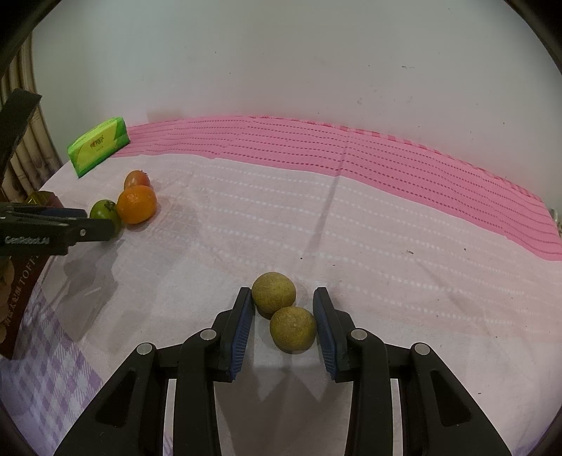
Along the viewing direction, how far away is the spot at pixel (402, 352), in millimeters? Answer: Somewhere near 68 millimeters.
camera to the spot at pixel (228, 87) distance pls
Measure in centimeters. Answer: It's 29.7 centimeters away.
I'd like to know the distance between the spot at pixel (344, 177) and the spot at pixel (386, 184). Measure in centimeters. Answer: My estimate is 4.7 centimeters.
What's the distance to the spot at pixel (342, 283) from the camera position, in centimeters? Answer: The spot at pixel (342, 283) sits about 13.2 centimeters away.
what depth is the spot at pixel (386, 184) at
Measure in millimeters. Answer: Depth: 200 millimeters.
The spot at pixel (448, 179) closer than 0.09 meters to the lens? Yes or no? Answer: no
